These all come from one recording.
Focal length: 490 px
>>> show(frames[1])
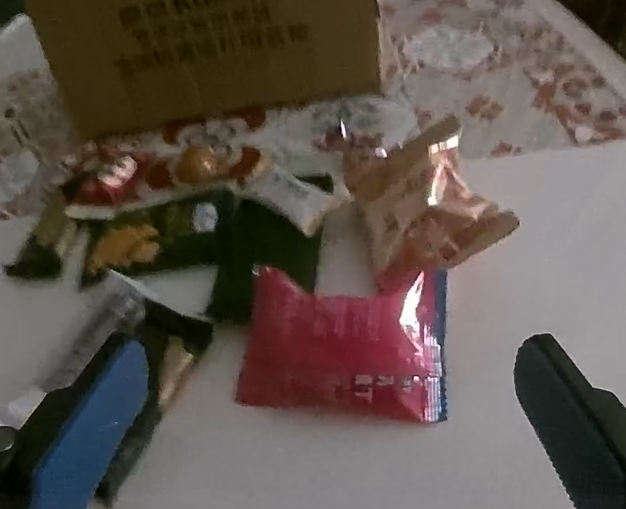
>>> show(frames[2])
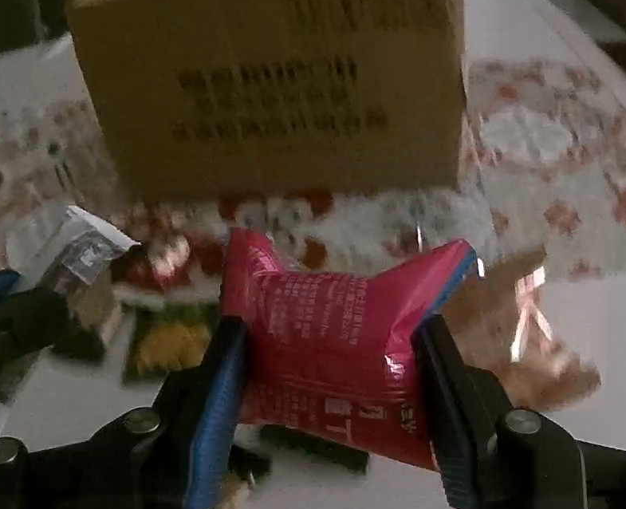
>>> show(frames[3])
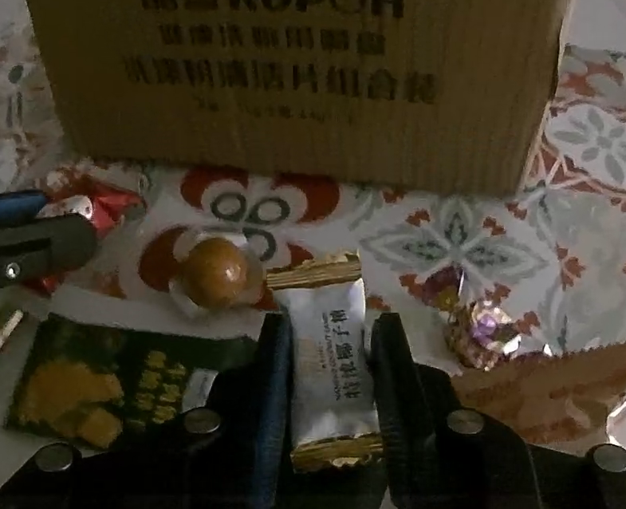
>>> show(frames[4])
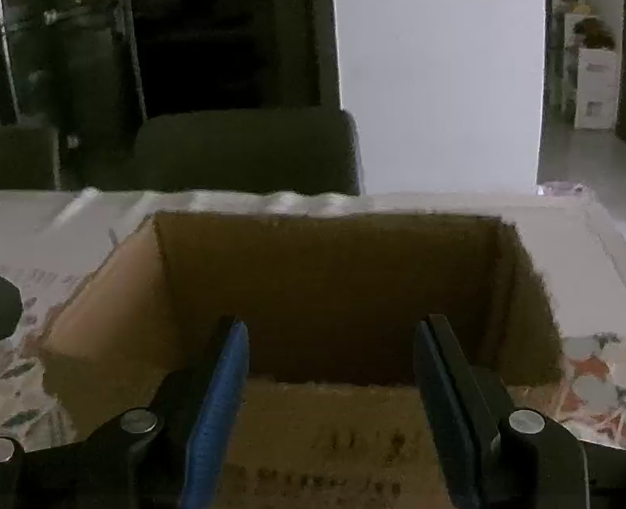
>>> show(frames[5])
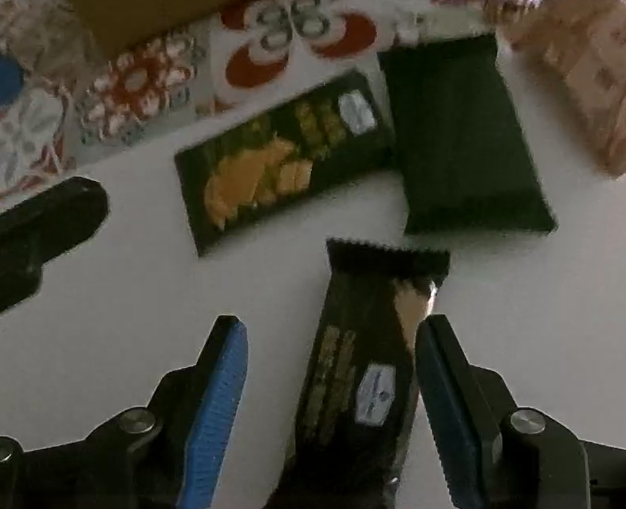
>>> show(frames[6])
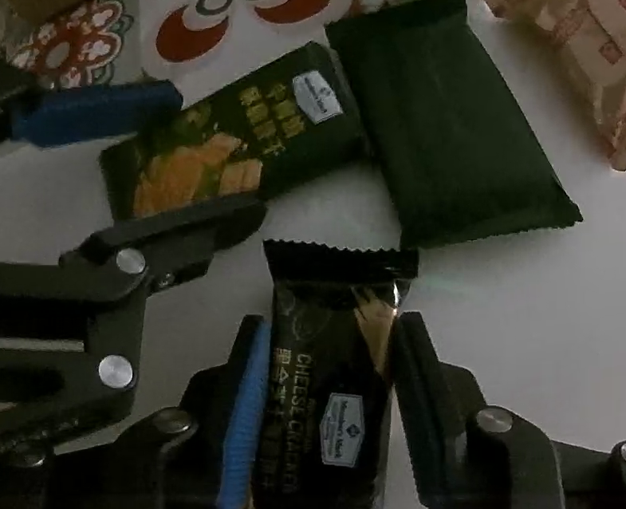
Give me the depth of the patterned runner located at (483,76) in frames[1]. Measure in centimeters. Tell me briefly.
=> 32.3 centimeters or so.
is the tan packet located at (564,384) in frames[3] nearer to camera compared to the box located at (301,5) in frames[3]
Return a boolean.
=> True
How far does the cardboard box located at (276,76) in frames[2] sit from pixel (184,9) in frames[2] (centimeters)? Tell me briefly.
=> 6.4 centimeters
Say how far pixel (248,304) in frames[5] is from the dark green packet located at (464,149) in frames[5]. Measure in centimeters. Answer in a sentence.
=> My estimate is 9.5 centimeters.
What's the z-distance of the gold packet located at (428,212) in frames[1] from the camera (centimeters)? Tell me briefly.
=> Close to 20.1 centimeters.
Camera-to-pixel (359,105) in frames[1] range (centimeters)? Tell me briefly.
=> Looks like 32.0 centimeters.
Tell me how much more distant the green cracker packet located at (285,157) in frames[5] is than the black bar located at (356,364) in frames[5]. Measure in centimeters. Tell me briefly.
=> 3.6 centimeters more distance.
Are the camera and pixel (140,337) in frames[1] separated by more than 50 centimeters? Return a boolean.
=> False
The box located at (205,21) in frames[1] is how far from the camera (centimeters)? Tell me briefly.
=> Depth: 27.7 centimeters.
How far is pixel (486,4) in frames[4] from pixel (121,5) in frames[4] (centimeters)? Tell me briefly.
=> Just about 118.6 centimeters.
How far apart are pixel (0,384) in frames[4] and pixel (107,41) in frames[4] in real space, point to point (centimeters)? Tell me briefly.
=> Approximately 150.9 centimeters.
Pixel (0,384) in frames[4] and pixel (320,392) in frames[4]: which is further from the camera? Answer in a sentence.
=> Pixel (0,384) in frames[4] is further away.
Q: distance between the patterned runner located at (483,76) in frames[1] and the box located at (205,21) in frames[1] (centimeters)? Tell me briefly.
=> Straight line: 19.8 centimeters.
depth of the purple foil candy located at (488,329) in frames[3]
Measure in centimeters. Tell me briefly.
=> 15.5 centimeters or so.
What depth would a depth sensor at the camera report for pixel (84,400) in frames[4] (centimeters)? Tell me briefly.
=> 21.0 centimeters from the camera.
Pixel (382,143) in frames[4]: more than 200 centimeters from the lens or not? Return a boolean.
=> False
